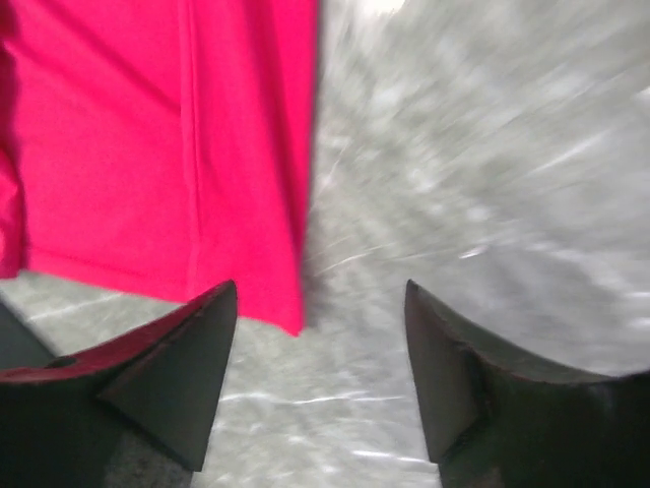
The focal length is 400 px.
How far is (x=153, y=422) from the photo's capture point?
8.2 centimetres

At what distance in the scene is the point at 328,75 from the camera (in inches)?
7.56

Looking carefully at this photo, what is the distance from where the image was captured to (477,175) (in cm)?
19.2

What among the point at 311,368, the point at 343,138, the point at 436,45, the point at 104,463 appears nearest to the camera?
the point at 104,463

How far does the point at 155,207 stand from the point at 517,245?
20.1cm

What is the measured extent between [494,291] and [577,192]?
6.2 cm

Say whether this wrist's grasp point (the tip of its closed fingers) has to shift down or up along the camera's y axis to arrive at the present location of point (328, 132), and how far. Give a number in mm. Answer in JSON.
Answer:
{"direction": "up", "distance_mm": 73}

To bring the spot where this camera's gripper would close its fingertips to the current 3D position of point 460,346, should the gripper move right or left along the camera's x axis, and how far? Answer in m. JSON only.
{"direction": "right", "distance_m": 0.033}

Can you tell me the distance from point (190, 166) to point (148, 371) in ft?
0.517

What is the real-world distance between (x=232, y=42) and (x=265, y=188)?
0.071 meters

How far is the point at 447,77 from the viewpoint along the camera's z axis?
0.181 meters

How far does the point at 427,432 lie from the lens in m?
0.112

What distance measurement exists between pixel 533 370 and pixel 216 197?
0.185m

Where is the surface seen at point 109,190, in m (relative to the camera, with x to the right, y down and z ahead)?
(-0.134, -0.031, 0.238)

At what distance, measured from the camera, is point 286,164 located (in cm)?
20.5

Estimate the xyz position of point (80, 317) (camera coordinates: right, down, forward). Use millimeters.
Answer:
(-177, 53, 278)

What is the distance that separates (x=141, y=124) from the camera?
8.57 inches

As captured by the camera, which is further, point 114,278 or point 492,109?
point 114,278

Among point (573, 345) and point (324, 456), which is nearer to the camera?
point (573, 345)

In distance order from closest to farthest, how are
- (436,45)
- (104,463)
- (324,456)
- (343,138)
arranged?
1. (104,463)
2. (436,45)
3. (343,138)
4. (324,456)

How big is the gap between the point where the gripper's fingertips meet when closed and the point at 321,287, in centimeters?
8.0

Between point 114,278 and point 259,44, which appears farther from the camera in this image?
point 114,278

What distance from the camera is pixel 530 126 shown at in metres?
0.180

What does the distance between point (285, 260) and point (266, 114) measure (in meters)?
0.076

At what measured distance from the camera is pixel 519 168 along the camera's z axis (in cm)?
18.7

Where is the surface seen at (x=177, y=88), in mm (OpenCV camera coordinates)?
(-81, -80, 208)

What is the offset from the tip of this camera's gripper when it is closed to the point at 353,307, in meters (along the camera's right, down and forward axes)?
(0.017, 0.019, 0.079)
